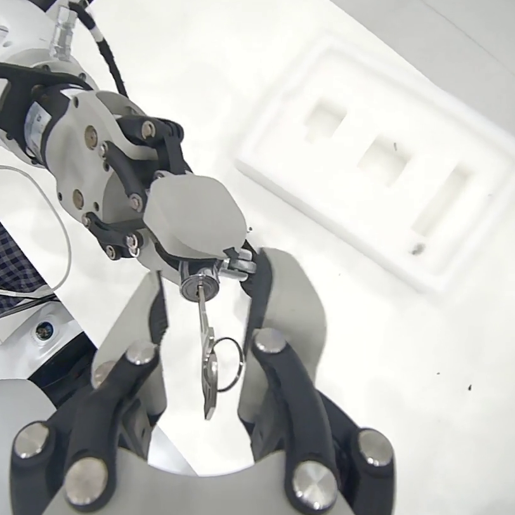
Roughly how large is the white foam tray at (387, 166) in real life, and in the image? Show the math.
True size ≈ 32.3 cm
Opposite edges: (277, 87), (490, 229)
Size in the image = √((490 − 277)² + (229 − 87)²) = 256 px
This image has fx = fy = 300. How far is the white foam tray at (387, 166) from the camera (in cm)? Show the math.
Distance from the camera = focal length × true size / size in the image = 300 × 32.3 / 256 = 37.9 cm
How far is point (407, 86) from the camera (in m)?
0.365
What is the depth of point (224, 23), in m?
0.440
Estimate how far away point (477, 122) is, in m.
0.348
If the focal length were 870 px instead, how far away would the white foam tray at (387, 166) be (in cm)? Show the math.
Distance from the camera = focal length × true size / size in the image = 870 × 32.3 / 256 = 109.8 cm
